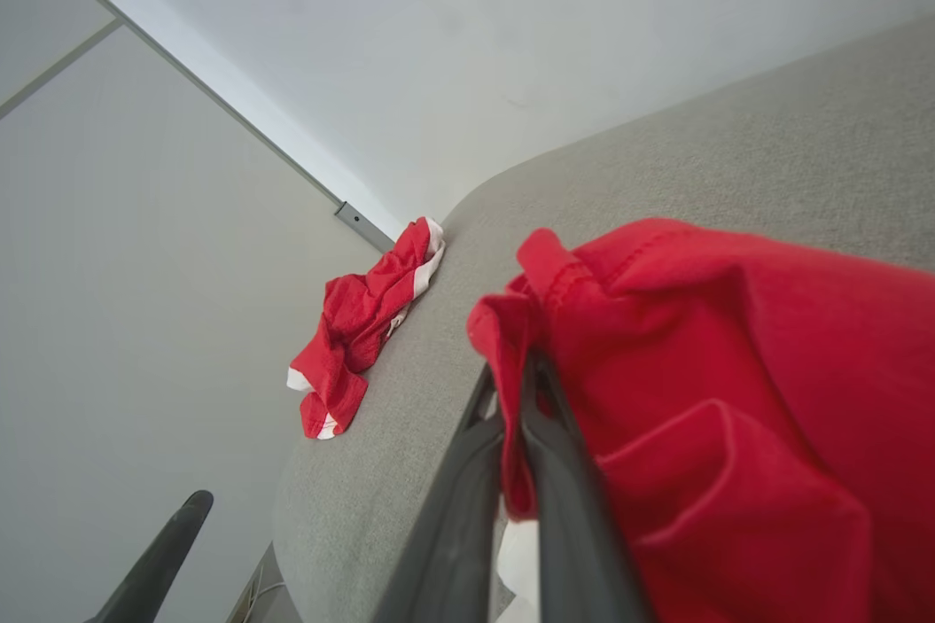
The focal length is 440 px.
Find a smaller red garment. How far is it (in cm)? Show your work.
Location: (370, 298)
Opposite edges: (301, 417), (413, 222)
Size in pixels = sqrt((413 - 301)^2 + (417 - 222)^2) = 225 px
True size ≈ 23.6 cm
Depth = focal length * true size / size in pixels = 440 * 23.6 / 225 = 46.2 cm
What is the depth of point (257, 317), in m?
0.923
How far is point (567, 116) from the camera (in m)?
0.588
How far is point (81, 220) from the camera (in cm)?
72.9
